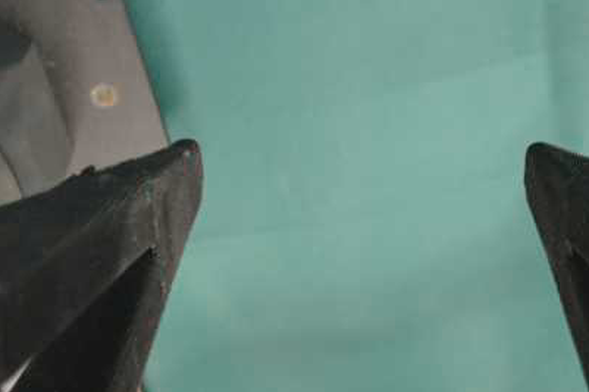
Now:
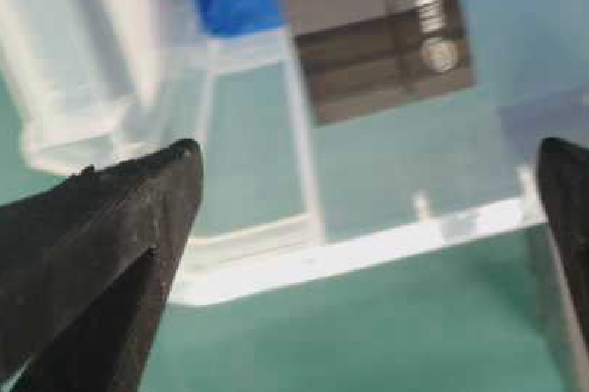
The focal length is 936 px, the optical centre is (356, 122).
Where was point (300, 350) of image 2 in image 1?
out of view
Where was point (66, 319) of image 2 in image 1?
on the gripper
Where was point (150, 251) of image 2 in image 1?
on the gripper
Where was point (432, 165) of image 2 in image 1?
out of view
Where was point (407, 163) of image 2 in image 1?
out of view
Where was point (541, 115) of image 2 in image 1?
out of view
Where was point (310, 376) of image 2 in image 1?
out of view
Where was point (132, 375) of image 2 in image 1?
on the gripper
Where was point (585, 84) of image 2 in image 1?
out of view
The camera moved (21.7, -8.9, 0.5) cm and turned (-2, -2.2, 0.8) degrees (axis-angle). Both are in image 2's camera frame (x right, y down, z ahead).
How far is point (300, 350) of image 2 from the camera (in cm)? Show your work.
In image 1: out of view, so can't triangulate
Depth by eye ≈ 49.0 cm
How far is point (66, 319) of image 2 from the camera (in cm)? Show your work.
In image 1: it moves with the camera, so can't triangulate
Depth by eye ≈ 11.2 cm
